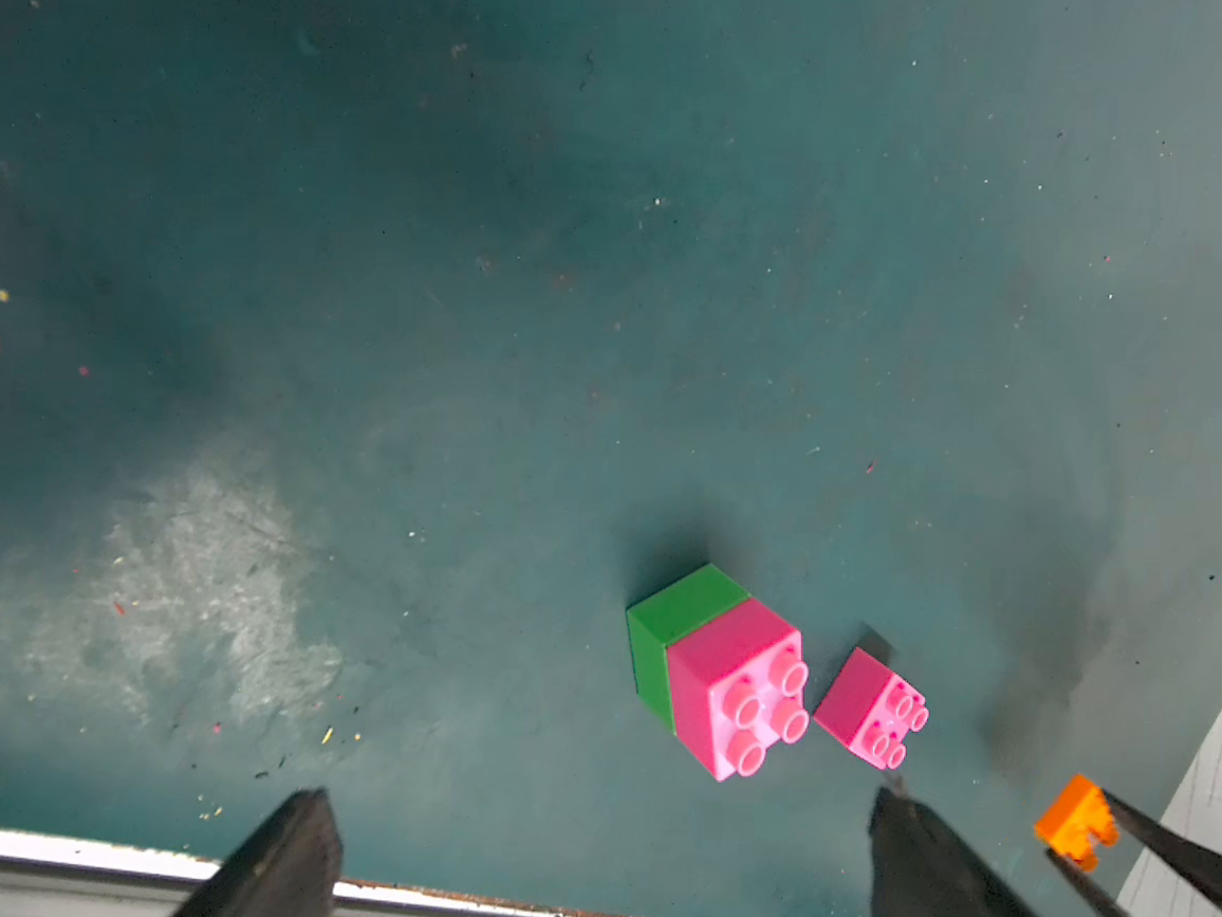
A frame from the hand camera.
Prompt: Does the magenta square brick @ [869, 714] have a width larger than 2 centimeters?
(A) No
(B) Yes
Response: (B) Yes

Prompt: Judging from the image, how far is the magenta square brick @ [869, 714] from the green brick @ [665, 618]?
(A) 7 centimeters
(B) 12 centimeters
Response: (B) 12 centimeters

